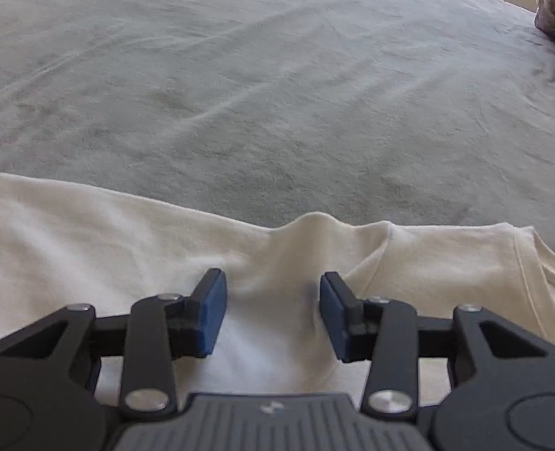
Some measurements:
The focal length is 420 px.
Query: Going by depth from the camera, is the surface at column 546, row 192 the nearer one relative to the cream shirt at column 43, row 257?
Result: No
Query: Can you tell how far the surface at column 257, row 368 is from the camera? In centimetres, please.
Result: 12.3 cm
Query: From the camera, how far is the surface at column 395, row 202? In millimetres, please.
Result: 214 mm
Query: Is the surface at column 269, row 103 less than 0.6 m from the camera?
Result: Yes
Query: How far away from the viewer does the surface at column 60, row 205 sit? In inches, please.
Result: 6.6 in
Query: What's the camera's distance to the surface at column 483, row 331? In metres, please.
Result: 0.081 m
